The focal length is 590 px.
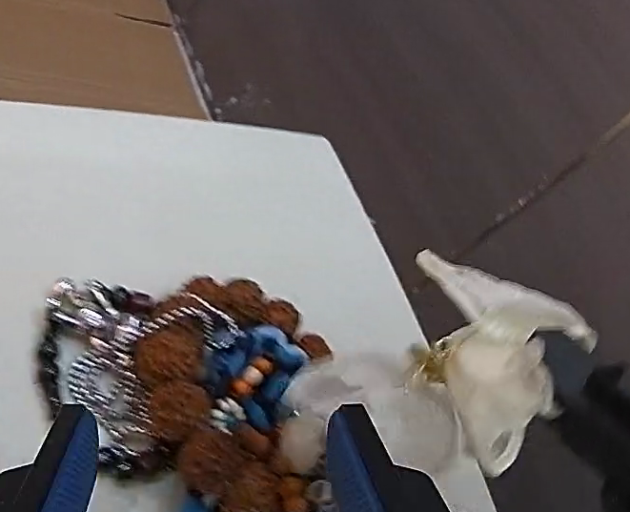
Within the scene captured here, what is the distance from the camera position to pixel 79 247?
20.2 centimetres

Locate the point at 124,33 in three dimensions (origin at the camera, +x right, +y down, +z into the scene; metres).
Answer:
(-0.357, -0.437, 1.043)

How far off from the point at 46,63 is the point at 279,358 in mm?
878

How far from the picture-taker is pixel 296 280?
26.3cm

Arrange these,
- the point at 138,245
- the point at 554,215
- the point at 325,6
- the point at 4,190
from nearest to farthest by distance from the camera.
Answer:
1. the point at 4,190
2. the point at 138,245
3. the point at 554,215
4. the point at 325,6

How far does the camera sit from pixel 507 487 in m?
0.609

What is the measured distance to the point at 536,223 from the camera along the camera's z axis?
0.611 m

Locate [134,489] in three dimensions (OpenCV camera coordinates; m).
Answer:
(-0.054, 0.074, 0.168)

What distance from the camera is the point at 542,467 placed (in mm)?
582

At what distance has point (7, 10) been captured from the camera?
2.892 feet

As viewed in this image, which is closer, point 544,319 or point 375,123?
point 544,319

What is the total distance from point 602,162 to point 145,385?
1.765 feet

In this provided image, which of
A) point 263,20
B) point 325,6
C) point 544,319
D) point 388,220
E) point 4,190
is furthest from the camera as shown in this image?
point 263,20

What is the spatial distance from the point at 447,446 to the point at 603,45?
546mm

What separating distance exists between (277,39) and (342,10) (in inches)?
5.73

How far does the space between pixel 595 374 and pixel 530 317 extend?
24 millimetres

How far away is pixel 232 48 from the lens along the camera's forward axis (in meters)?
1.014

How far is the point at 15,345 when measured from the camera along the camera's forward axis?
16.8cm

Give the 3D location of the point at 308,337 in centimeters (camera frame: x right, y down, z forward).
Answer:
(-0.2, 3.1, 22.5)

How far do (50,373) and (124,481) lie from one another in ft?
0.136

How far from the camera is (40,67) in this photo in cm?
85.8

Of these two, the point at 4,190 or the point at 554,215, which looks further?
the point at 554,215

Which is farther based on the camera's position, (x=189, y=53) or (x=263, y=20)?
(x=189, y=53)
